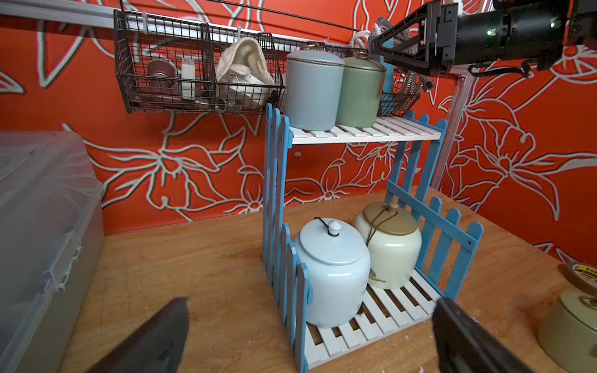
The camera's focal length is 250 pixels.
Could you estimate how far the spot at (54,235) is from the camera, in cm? It's 32.8 cm away.
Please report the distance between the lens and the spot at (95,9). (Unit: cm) About 37.9 cm.
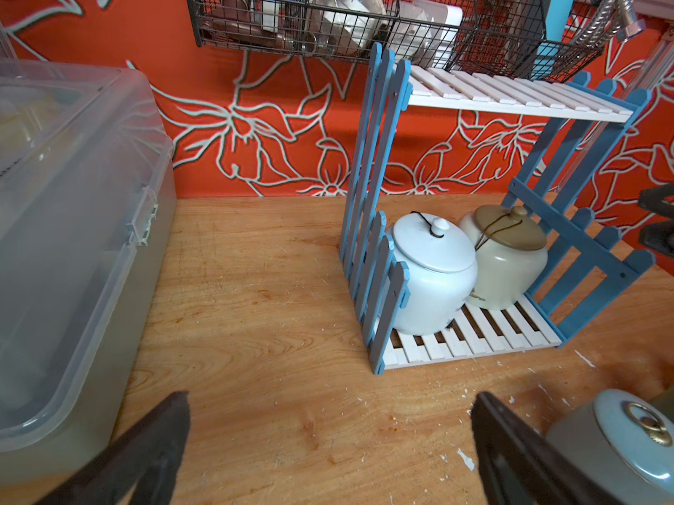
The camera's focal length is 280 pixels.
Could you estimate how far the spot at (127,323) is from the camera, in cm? It's 28.7 cm away.
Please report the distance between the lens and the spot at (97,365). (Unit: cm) About 22.5 cm.
